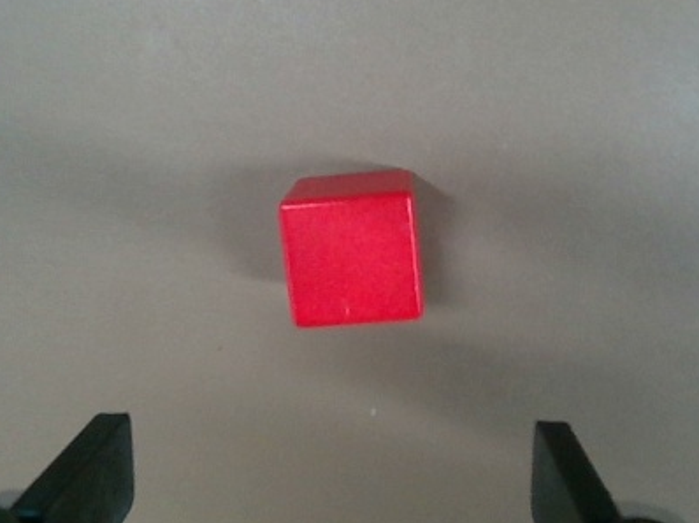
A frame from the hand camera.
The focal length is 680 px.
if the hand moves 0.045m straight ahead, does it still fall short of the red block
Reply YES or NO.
YES
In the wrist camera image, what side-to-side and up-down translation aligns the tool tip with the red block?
right 0.000m and up 0.047m
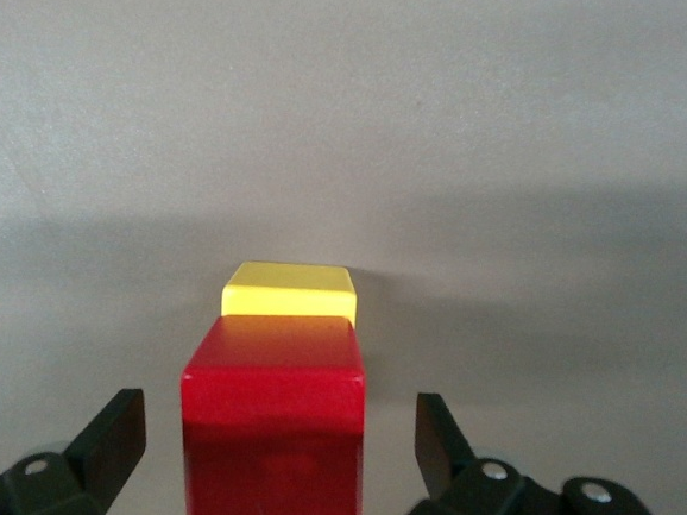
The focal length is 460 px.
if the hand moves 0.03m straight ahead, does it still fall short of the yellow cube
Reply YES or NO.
NO
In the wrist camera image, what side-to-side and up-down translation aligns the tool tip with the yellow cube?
left 0.007m and up 0.046m
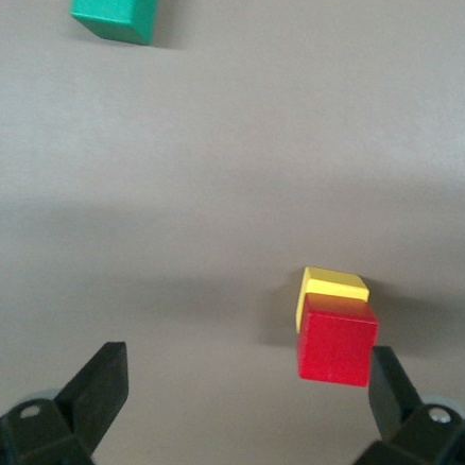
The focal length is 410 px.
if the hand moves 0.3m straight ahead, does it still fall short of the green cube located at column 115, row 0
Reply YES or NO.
NO
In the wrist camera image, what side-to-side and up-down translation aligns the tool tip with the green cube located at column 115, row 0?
left 0.115m and up 0.216m
